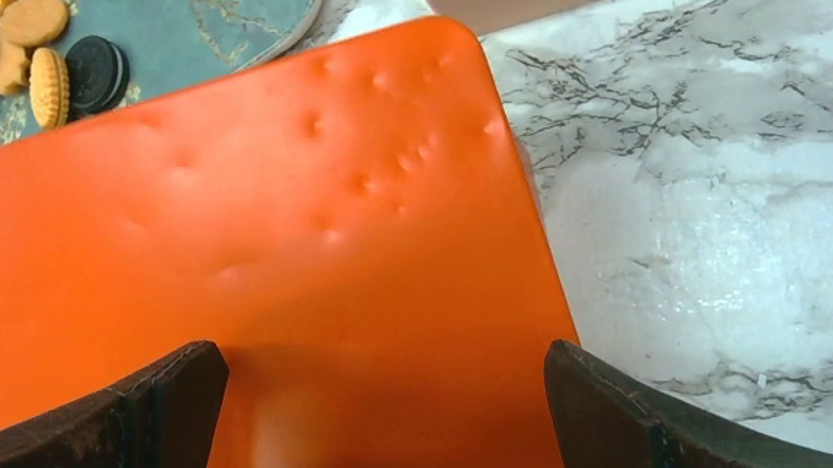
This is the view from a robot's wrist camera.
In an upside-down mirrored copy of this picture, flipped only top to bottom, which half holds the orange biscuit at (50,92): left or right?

left

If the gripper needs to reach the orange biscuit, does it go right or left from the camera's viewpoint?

left

